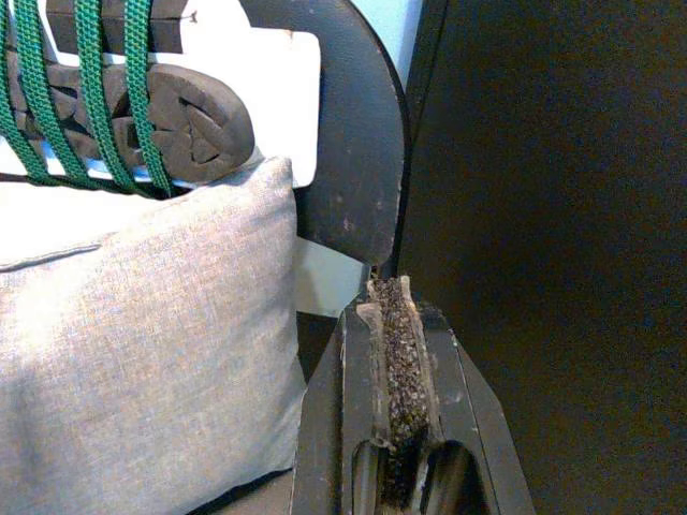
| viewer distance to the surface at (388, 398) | 7.1 cm. |
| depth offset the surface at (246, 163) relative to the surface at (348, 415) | 19.6 cm. |
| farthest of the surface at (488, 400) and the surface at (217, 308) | The surface at (217, 308). |
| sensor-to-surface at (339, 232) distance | 31.0 cm. |
